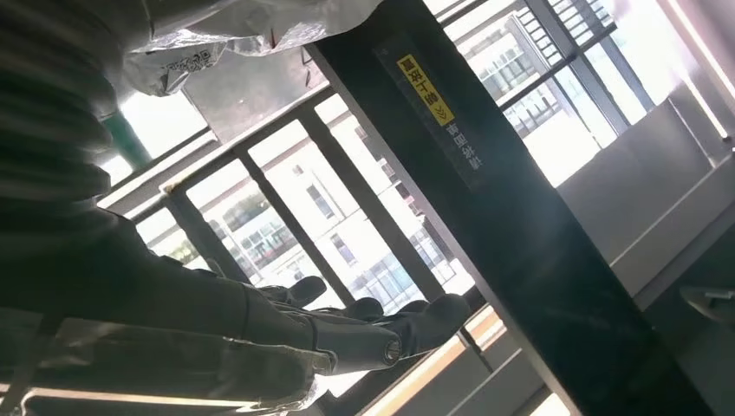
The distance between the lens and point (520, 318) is 30.8cm.
